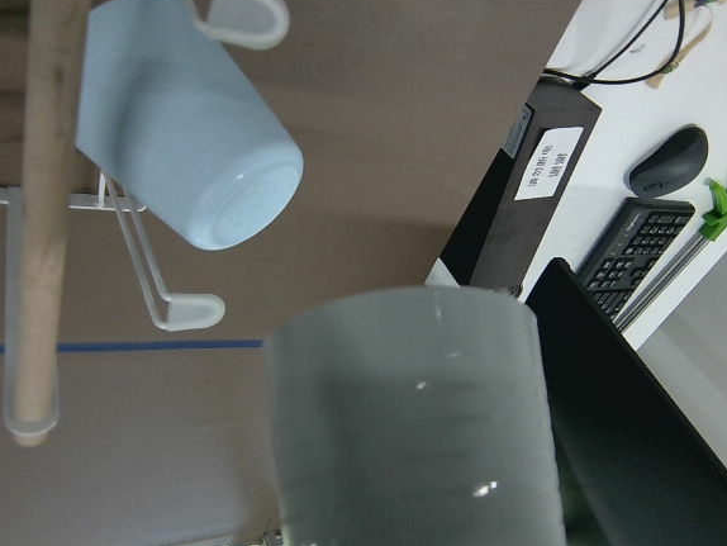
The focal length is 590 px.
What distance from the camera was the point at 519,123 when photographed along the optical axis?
1.750 ft

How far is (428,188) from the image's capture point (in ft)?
1.57

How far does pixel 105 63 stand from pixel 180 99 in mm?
35

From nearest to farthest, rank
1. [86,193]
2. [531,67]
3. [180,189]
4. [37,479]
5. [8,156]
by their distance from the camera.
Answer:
1. [180,189]
2. [8,156]
3. [86,193]
4. [531,67]
5. [37,479]

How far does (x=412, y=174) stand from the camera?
0.46 m

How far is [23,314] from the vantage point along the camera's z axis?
20.8 cm

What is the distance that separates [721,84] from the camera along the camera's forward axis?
0.68m

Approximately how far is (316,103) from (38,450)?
392 millimetres

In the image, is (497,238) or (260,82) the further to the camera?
(497,238)

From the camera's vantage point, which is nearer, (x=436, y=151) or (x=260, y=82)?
(x=260, y=82)

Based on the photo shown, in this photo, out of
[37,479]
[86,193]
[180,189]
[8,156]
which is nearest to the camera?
[180,189]

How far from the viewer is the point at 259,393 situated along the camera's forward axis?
58.4cm

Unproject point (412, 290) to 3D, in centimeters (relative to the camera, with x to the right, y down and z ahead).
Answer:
(1.0, 0.3, 11.4)

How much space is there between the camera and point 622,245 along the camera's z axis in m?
0.81

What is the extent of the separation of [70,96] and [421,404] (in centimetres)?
13.0

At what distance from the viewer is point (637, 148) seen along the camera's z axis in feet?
2.32

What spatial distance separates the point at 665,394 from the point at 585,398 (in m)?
0.09

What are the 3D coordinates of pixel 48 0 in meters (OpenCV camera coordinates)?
(-0.078, -0.067, 0.146)

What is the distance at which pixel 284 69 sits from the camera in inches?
14.42

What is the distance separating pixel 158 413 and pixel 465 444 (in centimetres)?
49.6

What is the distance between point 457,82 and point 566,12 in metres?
0.09

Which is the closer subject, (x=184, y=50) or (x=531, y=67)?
(x=184, y=50)

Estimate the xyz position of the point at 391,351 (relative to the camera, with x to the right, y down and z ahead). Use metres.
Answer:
(0.005, 0.015, 0.110)
